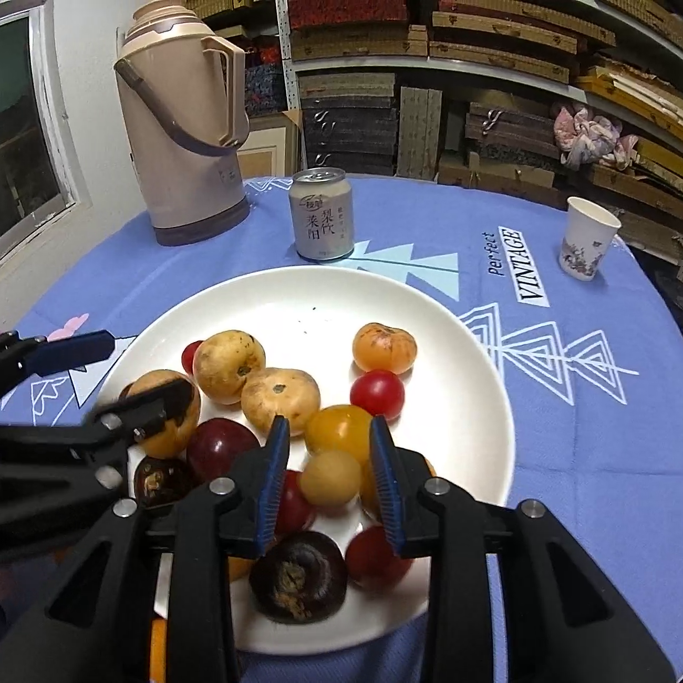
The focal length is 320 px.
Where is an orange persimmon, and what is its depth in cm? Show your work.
Pixel: (384, 347)
Endpoints: (352, 346), (417, 351)
Apparent span = sqrt((417 - 352)^2 + (351 - 346)^2) = 65 px
Actual span ≈ 4.1 cm
Depth = focal length * actual span / apparent span = 320 * 4.1 / 65 = 20.2 cm
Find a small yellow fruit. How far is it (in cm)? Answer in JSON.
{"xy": [331, 478], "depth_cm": 12.7}
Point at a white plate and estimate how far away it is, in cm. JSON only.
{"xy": [438, 326], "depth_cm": 20.9}
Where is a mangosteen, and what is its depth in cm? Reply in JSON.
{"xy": [299, 576], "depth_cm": 10.9}
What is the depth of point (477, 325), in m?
0.251
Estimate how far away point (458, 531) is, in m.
0.060
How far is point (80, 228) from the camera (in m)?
0.989
